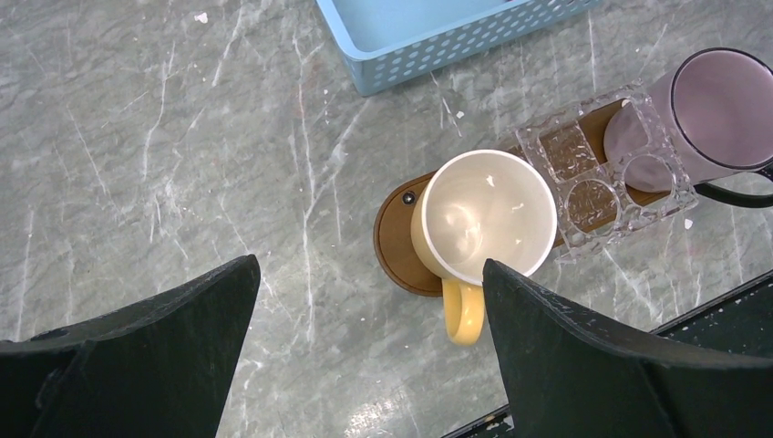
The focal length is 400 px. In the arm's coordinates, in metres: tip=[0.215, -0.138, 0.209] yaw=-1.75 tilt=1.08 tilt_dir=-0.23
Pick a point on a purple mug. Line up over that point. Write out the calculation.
Purple mug: pixel (712, 96)
Spot straight below the gripper: (355, 284)
Error right in the picture ≈ 0.275 m
Error up in the picture ≈ 0.147 m
Picture right, in the arm's axes = (cos(yaw), sin(yaw)) = (cos(-1.75), sin(-1.75)) = (-0.178, -0.984)
Picture up, in the arm's axes = (-sin(yaw), cos(yaw)) = (0.984, -0.178)
Move = error right × picture right + error up × picture up = 0.275 × (-0.178, -0.984) + 0.147 × (0.984, -0.178) = (0.096, -0.297) m
New position = tip + move = (0.215, -0.138) + (0.096, -0.297) = (0.311, -0.435) m
Distance to move = √(0.096² + (-0.297)²) = 0.312 m
Lined up already (within 0.02 m)? 0.312 ≥ 0.02, so no
